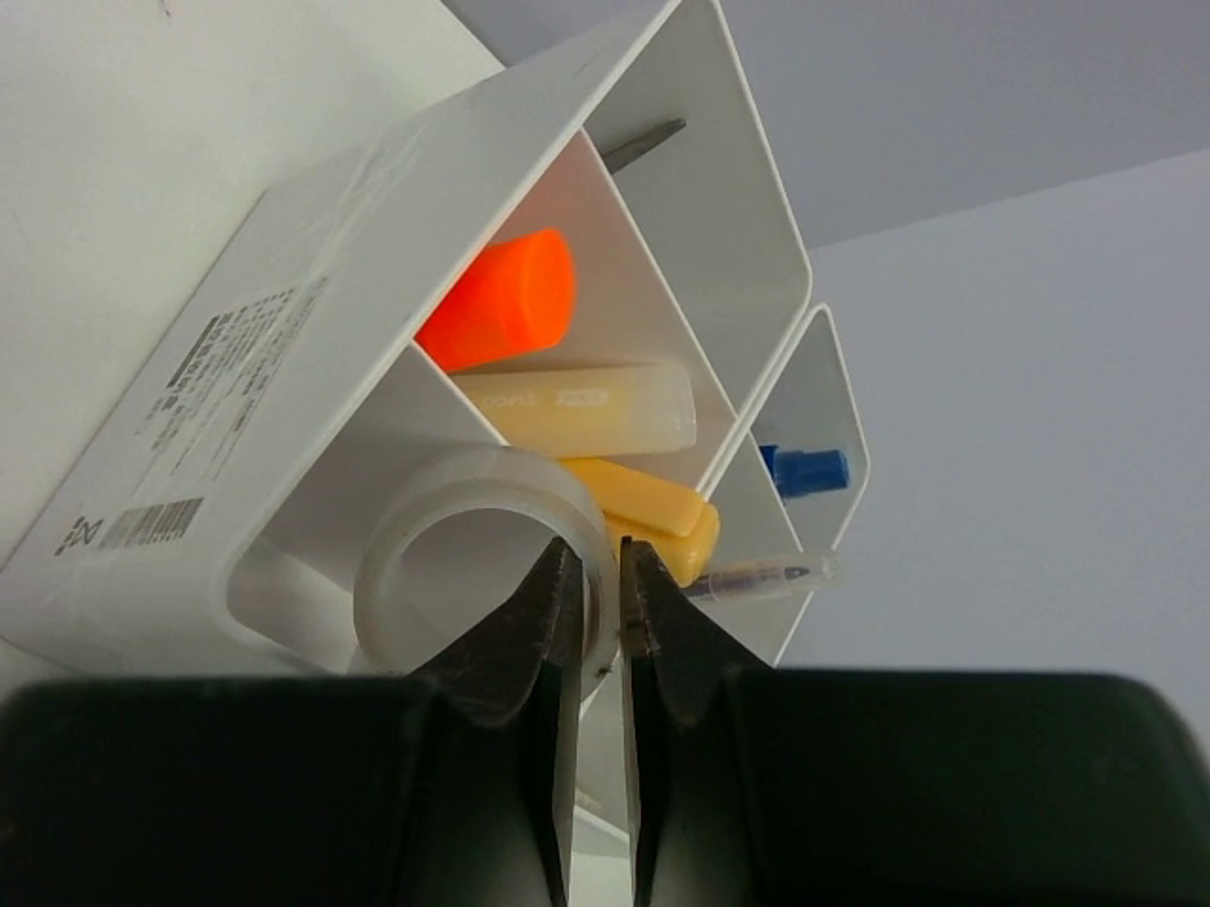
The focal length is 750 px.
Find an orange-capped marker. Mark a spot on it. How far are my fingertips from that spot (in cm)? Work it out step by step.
Where the fingertips would meet: pixel (598, 554), depth ≈ 14.9 cm
Orange-capped marker: pixel (511, 307), depth ≈ 12.5 cm
Forward = object depth − fingertip depth = 12.5 − 14.9 = -2.4 cm
Right of the fingertips ≈ -1.5 cm
Down from the fingertips ≈ -4.5 cm
Total distance = √(forward² + right² + down²) = √((-2.4)² + (-1.5)² + (-4.5)²) = 5.3 cm
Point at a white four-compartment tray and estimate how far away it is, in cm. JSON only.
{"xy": [278, 471], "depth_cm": 11.5}
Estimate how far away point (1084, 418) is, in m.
0.510
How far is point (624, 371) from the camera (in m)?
0.183
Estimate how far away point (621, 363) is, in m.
0.189
